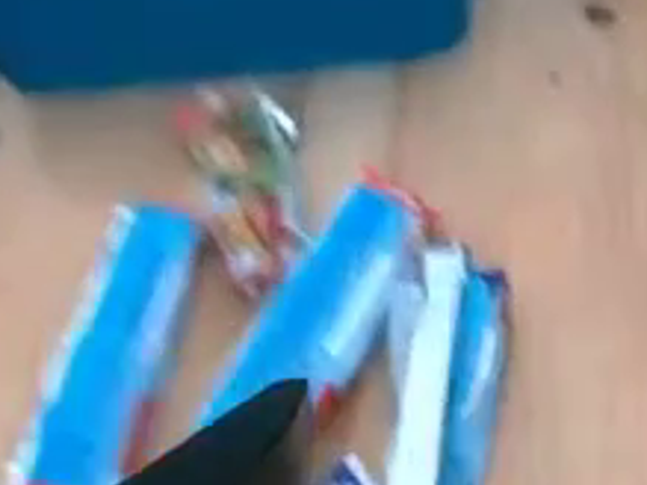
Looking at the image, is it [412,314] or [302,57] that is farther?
[302,57]

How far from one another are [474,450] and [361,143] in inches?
6.66

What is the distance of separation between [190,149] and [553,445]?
0.213m

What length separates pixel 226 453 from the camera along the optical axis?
0.085m

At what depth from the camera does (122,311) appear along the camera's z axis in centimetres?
35.1

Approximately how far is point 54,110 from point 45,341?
15.3cm

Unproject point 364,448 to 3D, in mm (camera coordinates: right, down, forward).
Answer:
(14, 67, 310)

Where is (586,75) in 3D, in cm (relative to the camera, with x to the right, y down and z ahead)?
(11.4, -7.2, 40.5)

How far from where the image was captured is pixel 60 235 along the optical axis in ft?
1.392

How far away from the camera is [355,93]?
0.439 m

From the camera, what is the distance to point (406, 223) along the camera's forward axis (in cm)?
35.2

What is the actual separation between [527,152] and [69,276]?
0.193 metres

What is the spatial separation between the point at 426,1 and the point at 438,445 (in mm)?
216

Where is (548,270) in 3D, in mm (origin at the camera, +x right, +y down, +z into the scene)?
(81, 10, 338)

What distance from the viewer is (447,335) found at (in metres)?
0.306

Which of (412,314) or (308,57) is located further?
(308,57)

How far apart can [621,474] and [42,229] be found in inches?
10.63

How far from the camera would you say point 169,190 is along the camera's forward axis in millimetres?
425

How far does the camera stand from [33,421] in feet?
1.069

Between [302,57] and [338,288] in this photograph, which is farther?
[302,57]

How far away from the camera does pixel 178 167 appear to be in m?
0.435
